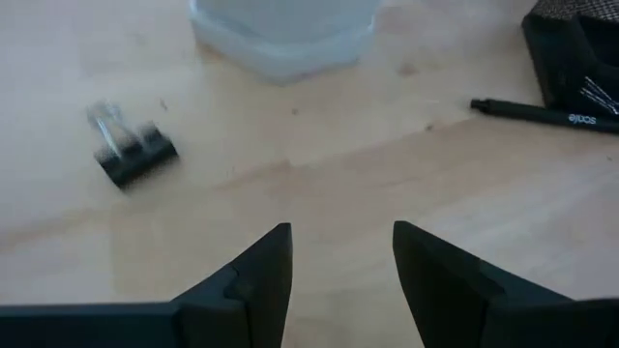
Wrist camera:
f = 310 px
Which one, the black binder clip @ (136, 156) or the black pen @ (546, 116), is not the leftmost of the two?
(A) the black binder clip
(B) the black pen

B

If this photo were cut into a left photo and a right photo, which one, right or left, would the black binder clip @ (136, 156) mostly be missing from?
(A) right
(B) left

A

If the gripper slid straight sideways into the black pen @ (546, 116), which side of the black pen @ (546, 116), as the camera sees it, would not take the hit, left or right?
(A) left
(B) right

B

